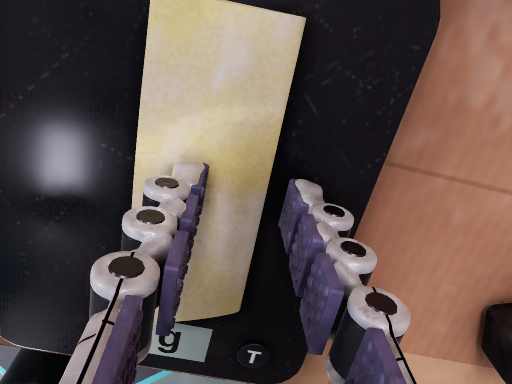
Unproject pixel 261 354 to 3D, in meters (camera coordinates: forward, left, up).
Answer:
(0.218, -0.003, -0.088)

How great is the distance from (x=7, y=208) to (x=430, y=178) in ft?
0.658

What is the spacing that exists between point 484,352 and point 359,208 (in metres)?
0.134

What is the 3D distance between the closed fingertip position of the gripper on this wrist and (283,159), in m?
0.039

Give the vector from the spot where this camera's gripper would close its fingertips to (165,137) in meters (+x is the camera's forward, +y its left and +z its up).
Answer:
(0.004, 0.031, 0.030)

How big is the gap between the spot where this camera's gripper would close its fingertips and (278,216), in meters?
0.040

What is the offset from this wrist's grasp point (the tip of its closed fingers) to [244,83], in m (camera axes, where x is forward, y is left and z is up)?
(0.002, 0.000, 0.050)

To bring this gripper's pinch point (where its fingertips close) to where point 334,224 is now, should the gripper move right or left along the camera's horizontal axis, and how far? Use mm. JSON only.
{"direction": "right", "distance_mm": 30}

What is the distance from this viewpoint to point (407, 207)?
0.680 feet

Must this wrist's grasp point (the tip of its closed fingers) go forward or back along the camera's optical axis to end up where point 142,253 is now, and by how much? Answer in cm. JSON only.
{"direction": "back", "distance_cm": 4.9}

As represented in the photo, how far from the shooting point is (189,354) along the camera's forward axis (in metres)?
0.220

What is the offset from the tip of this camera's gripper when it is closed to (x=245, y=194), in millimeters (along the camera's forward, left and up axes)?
(25, 1, 8)

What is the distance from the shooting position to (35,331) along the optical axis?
0.692ft

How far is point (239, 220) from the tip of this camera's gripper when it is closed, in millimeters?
30

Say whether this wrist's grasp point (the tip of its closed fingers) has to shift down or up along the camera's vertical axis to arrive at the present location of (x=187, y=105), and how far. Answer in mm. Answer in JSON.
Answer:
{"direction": "up", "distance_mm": 42}

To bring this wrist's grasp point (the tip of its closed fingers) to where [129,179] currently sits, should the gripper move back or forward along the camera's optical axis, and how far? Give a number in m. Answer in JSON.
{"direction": "forward", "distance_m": 0.028}

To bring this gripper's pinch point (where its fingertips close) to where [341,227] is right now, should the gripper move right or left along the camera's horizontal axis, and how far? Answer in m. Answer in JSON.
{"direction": "right", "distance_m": 0.033}

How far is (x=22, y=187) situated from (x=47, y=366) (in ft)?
2.014

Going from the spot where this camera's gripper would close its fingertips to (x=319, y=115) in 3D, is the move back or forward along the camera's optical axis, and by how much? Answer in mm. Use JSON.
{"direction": "forward", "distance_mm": 19}

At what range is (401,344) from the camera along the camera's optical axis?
246 mm
